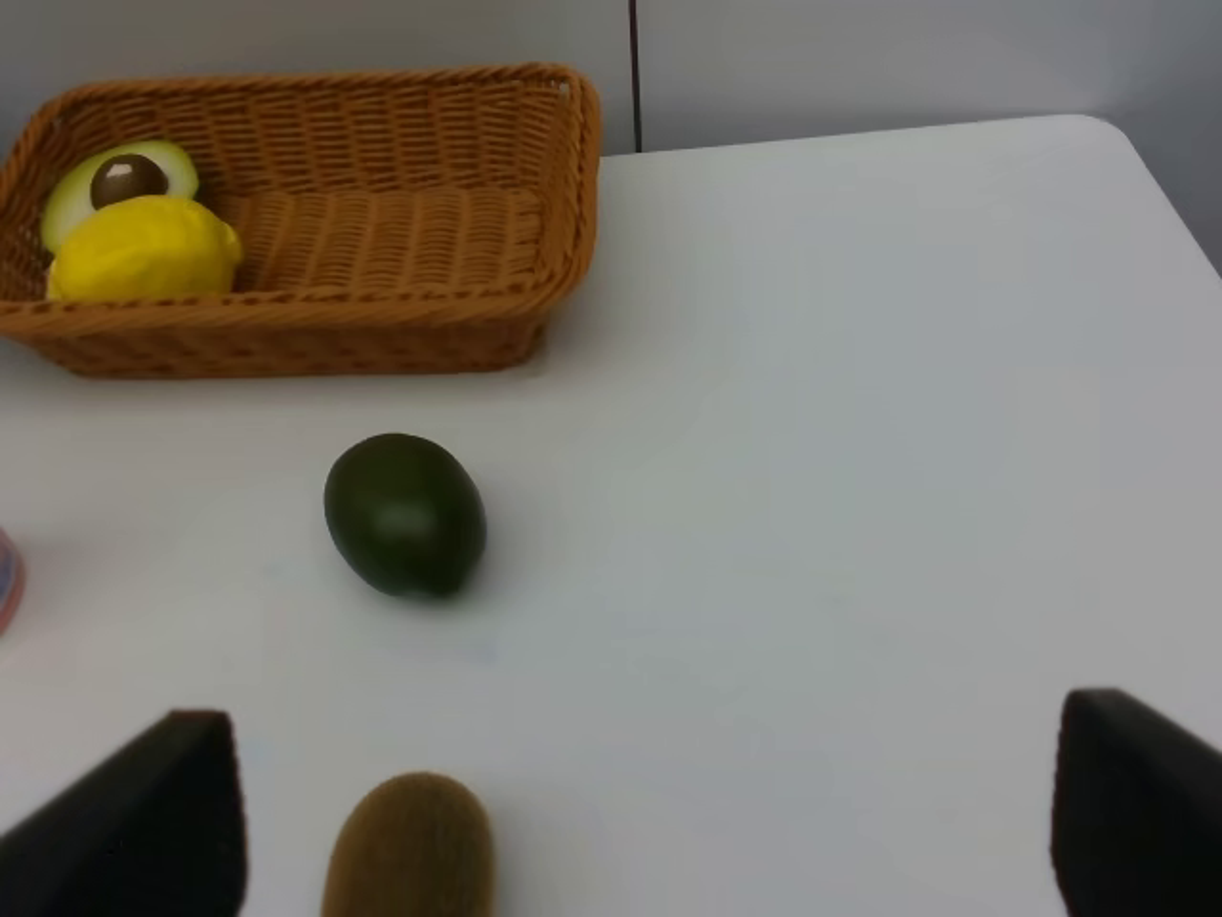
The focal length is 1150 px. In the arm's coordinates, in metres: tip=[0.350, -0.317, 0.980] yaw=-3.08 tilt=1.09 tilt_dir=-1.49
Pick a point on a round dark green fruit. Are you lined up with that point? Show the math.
Round dark green fruit: pixel (403, 512)
Where the gripper would land if lowered straight down: below the image
Error right in the image ≈ -0.089 m
Error up in the image ≈ 0.210 m
Image right, in the arm's axes = (cos(yaw), sin(yaw)) = (cos(-3.08), sin(-3.08)) = (-0.998, -0.062)
Image up, in the arm's axes = (-sin(yaw), cos(yaw)) = (0.062, -0.998)
Move = error right * image right + error up * image up = -0.089 * (-0.998, -0.062) + 0.210 * (0.062, -0.998) = (0.102, -0.204) m
Target = tip + move = (0.350, -0.317) + (0.102, -0.204) = (0.452, -0.521) m
Distance to move = sqrt(0.102^2 + (-0.204)^2) = 0.228 m
Lined up (within 0.02 m)? 0.228 >= 0.02, so no
